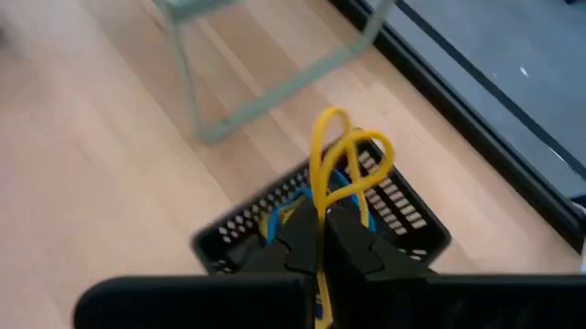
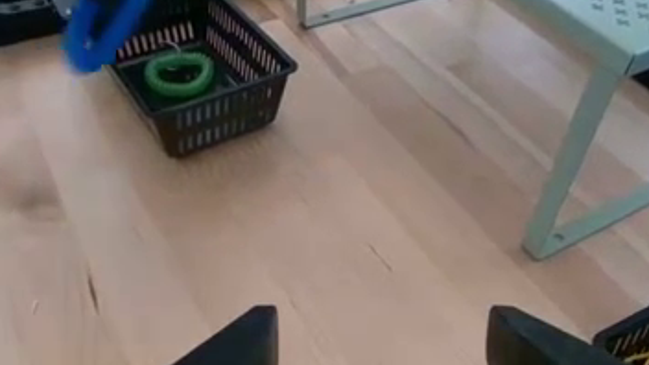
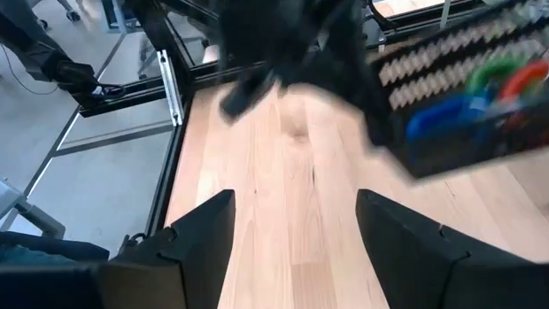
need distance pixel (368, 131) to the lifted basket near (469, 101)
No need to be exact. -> 0.07 meters
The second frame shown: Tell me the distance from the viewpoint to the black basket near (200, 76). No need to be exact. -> 0.49 meters
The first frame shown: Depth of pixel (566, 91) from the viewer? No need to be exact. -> 1.40 meters
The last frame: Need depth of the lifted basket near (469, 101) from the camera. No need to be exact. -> 0.20 meters
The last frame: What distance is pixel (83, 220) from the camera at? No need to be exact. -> 1.60 meters
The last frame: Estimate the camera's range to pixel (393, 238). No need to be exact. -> 0.08 meters
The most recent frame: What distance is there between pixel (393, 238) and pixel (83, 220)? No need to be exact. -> 1.91 meters
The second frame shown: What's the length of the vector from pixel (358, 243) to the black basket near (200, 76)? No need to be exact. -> 0.20 meters
